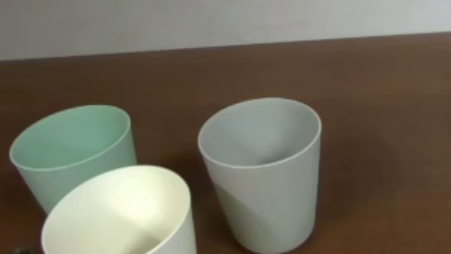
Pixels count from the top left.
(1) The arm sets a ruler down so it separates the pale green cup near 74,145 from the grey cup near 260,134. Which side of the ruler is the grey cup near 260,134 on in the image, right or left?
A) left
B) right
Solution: B
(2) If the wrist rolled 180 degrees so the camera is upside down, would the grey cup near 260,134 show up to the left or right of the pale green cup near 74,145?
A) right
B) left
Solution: B
